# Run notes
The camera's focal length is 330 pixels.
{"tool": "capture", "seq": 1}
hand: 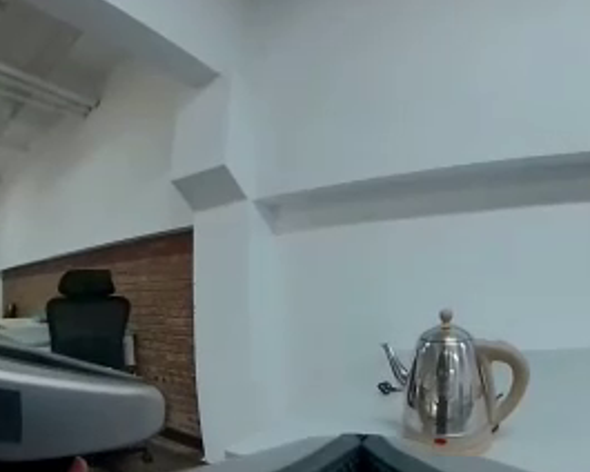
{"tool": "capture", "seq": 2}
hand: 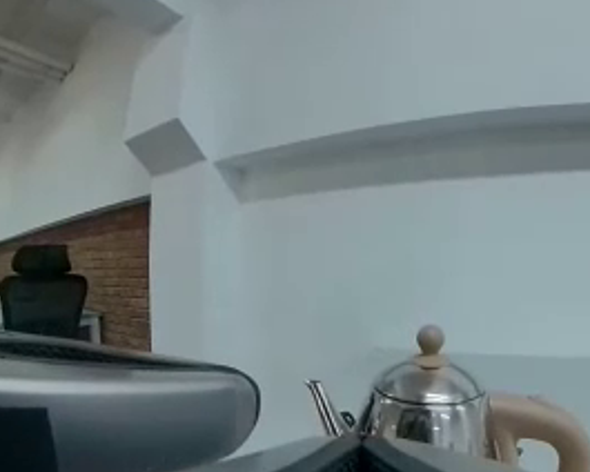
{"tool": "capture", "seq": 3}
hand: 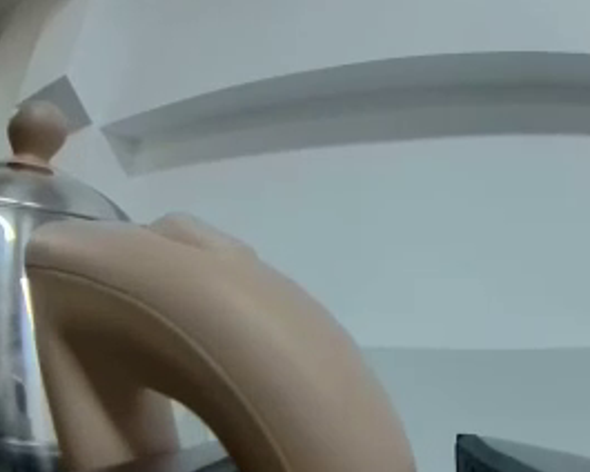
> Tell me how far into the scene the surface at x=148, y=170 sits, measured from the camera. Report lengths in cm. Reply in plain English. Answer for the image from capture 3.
Somewhere near 123.9 cm.
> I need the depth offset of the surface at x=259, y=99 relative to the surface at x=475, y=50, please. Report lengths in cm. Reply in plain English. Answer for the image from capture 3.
The gap is 31.7 cm.
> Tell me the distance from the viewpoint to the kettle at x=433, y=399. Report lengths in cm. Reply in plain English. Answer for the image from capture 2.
21.5 cm from the camera.
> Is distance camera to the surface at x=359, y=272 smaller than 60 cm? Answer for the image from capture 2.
Nope.
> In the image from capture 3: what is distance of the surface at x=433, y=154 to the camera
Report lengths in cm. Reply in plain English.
Somewhere near 82.7 cm.
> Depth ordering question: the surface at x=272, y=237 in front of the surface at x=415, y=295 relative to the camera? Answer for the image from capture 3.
Nope.
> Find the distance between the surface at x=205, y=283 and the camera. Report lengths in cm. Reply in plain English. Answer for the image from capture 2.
Roughly 130.3 cm.
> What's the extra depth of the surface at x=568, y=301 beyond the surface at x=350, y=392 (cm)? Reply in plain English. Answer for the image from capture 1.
Estimated 13.7 cm.
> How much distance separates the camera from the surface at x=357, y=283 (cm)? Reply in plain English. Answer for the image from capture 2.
It's about 113.4 cm away.
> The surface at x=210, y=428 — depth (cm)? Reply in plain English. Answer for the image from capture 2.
Roughly 8.4 cm.
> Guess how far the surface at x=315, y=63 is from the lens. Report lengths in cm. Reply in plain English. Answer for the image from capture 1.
156.4 cm, roughly.
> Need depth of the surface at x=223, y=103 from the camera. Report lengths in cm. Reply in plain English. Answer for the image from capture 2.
Maybe 137.5 cm.
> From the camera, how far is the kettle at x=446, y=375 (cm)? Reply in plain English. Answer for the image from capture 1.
46.0 cm.
